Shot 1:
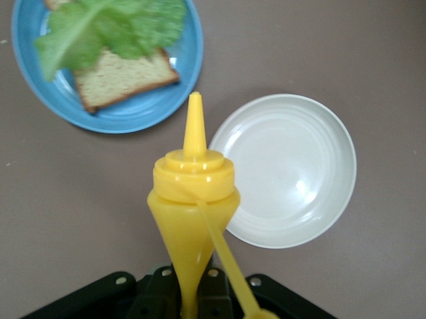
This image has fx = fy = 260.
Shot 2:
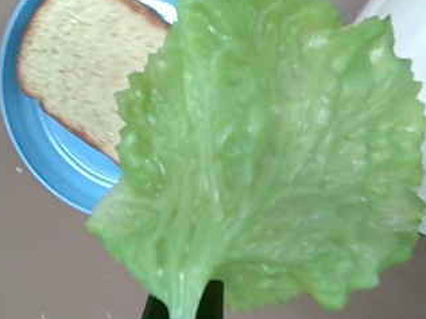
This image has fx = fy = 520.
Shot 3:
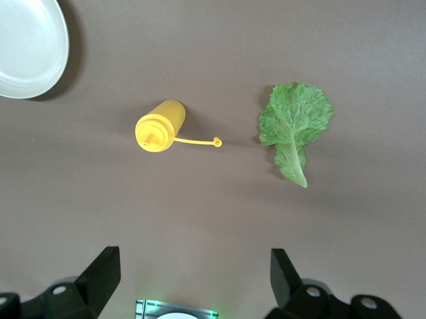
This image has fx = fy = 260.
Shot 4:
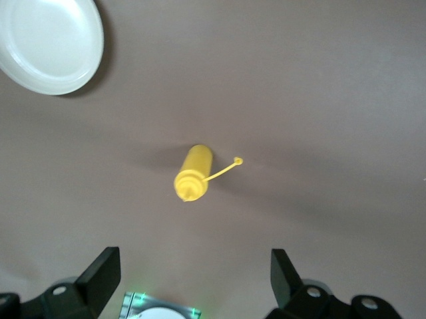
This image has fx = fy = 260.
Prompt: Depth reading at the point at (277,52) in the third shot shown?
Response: About 40.0 cm

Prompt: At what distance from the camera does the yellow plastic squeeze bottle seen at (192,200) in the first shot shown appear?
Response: About 11.3 cm

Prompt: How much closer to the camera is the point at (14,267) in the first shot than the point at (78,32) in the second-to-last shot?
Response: 7.1 cm

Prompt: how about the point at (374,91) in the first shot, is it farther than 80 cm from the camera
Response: No

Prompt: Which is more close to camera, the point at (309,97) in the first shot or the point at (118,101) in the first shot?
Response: The point at (118,101) in the first shot

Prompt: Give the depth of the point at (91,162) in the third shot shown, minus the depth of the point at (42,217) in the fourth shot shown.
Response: -8.8 cm

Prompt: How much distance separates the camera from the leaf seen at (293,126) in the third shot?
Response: About 41.9 cm

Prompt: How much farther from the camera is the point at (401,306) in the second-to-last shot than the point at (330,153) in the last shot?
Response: 8.8 cm

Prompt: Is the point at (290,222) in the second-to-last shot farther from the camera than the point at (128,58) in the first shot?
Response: Yes

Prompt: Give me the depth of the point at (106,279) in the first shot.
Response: About 11.1 cm

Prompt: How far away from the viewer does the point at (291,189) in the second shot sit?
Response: About 13.6 cm

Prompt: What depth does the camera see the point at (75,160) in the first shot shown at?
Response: About 32.0 cm

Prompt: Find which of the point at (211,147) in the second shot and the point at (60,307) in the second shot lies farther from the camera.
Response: The point at (60,307) in the second shot

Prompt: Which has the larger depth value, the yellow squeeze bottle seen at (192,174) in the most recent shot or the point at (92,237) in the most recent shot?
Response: The point at (92,237) in the most recent shot

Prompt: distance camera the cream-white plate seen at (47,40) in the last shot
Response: About 43.7 cm

